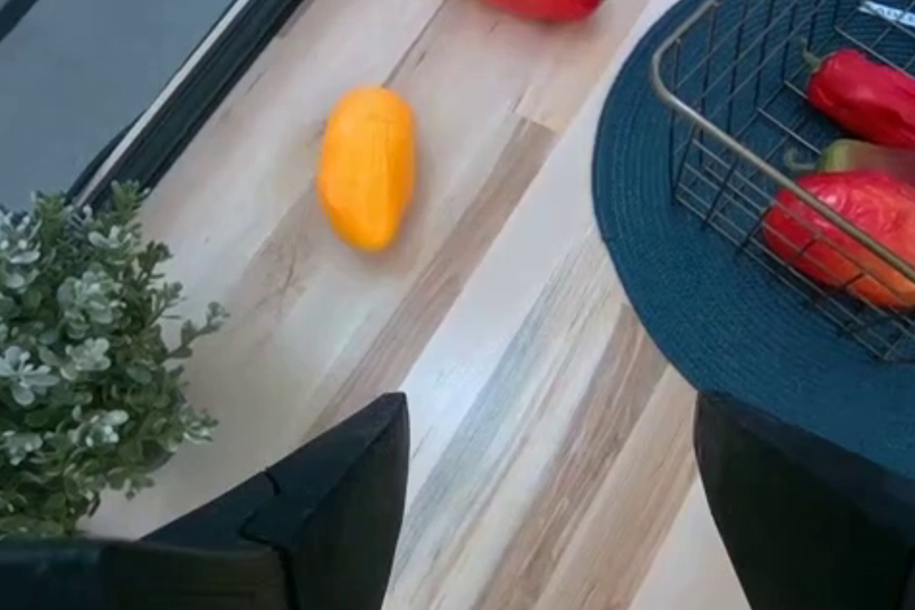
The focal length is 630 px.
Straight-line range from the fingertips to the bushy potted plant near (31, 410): 21.1 cm.
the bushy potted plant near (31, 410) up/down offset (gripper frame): Down 5.4 cm.
